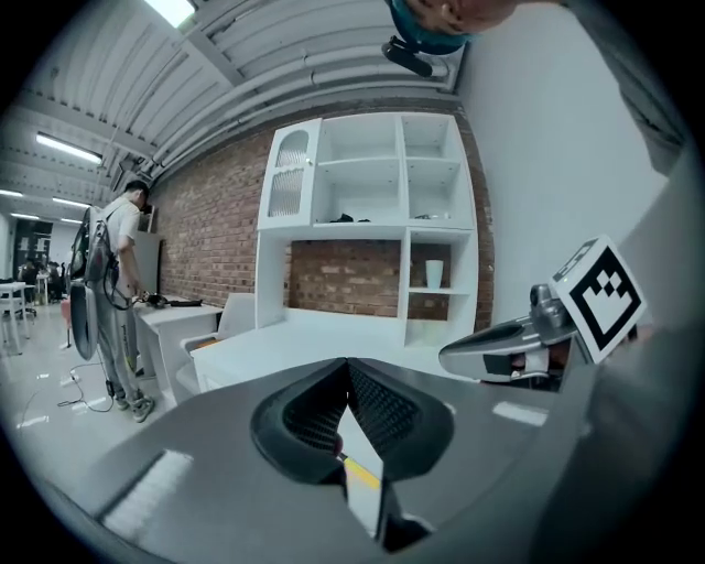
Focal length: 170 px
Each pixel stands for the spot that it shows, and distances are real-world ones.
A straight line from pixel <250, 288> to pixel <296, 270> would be four hundred twenty-four millimetres long.
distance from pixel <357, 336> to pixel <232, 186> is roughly one thousand six hundred twelve millimetres
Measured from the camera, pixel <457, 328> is six hundred seventy-five millimetres away.
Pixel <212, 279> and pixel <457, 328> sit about one thousand eight hundred thirty-eight millimetres from each other.
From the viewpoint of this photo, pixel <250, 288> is one thousand one hundred thirty-four millimetres away.
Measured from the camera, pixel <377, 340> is seven hundred fifty-one millimetres away.
